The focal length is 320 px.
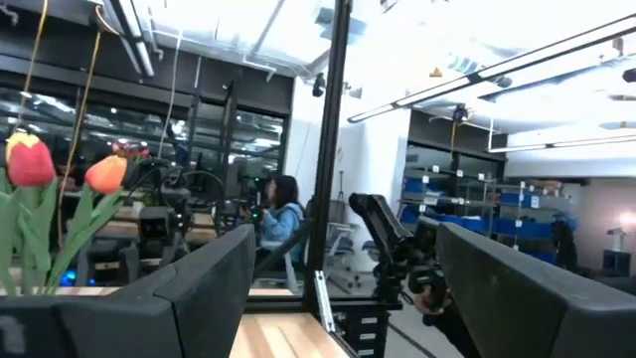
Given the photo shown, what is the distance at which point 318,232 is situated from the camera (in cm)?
85.3

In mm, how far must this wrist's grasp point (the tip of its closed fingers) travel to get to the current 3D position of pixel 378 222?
923

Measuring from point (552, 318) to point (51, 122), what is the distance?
494.7 cm

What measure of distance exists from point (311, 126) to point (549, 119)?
3.490 meters

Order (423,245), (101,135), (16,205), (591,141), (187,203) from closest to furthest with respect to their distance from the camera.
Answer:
(16,205), (187,203), (423,245), (101,135), (591,141)

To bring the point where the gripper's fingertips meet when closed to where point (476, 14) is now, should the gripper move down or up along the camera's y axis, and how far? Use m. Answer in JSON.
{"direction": "up", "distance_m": 1.661}

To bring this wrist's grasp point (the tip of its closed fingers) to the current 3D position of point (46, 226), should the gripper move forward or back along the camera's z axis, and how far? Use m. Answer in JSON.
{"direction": "forward", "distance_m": 0.239}

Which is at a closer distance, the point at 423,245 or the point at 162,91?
the point at 423,245

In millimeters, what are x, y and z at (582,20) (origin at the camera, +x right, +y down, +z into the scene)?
(2464, -1523, 2993)

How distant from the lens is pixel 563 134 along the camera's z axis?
15.186 ft

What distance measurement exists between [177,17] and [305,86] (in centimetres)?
176.9

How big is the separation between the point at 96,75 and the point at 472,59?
4.517 metres

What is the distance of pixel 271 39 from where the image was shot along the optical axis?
12.578ft

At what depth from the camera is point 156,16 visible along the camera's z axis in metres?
3.556

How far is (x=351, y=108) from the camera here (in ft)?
15.280

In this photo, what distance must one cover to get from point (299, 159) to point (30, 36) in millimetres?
3466

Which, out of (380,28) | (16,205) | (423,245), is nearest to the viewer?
(16,205)

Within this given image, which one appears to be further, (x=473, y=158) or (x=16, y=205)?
(x=473, y=158)

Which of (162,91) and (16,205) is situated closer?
(16,205)

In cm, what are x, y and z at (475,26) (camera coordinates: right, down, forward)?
(158.7, -159.9, 326.7)

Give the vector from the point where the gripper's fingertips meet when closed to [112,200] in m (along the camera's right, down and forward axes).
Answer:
(-0.265, 0.003, 0.282)

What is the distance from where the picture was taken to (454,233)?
0.095m

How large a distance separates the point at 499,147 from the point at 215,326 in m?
5.857

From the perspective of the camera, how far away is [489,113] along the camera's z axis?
4.865 meters

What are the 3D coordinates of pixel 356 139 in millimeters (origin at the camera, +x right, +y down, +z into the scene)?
(530, -636, 4796)

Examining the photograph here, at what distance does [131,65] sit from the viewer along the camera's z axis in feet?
12.979

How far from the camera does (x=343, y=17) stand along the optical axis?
818 mm
